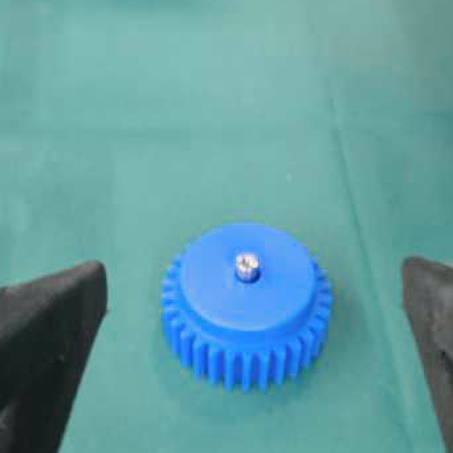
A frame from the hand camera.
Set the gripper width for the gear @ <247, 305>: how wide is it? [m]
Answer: Something like 0.088 metres.
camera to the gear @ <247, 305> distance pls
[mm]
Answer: Estimated at 433 millimetres.
